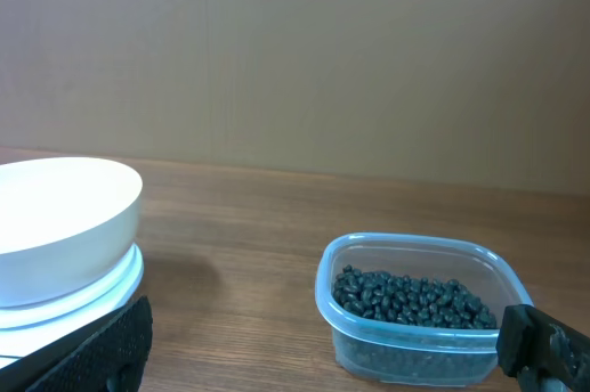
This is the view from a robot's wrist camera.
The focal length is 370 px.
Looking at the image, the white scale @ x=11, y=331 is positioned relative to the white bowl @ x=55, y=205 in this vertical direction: down.
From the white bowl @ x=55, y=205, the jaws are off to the right as seen in the photo.
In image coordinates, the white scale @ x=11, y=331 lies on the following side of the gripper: left.
